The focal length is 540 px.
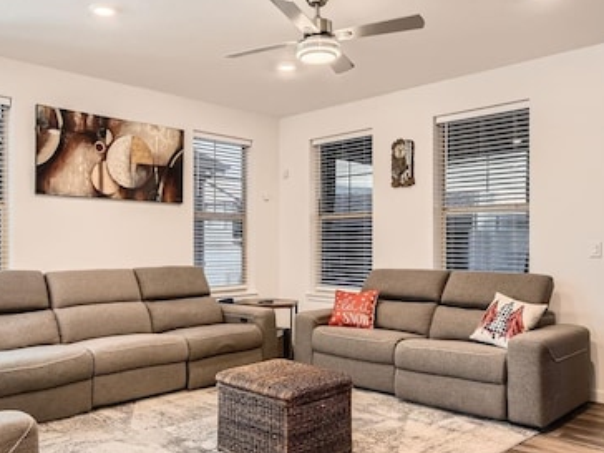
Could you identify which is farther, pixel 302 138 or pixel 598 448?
pixel 302 138

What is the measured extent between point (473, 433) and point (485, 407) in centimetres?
30

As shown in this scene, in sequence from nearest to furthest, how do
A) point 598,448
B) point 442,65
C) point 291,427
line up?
point 291,427, point 598,448, point 442,65

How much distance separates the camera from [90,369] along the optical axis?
365cm

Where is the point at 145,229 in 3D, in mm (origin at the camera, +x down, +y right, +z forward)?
(35, -1559, 5203)

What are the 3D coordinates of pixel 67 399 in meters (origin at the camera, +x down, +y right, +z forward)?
(1.19, -1.61, 3.51)

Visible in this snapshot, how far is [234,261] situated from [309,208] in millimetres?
1063

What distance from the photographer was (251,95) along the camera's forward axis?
5536mm

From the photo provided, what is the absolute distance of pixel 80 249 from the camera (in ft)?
15.4

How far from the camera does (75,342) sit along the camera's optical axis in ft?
13.1

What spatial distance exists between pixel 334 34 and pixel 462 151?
252 centimetres

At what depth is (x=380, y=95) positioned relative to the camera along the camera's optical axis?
18.5 ft

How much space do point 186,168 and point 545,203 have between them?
3.36 meters

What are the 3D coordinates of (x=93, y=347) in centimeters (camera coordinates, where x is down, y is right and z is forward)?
(89, -153, 378)

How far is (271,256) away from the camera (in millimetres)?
6442

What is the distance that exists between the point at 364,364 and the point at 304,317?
75 centimetres

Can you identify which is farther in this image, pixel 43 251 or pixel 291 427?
pixel 43 251

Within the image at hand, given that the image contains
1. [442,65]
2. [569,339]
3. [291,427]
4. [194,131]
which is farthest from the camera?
[194,131]

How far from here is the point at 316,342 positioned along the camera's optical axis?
479 cm

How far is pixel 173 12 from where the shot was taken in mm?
3489

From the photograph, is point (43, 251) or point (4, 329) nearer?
point (4, 329)

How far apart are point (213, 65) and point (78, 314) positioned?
235 cm

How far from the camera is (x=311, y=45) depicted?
10.1ft
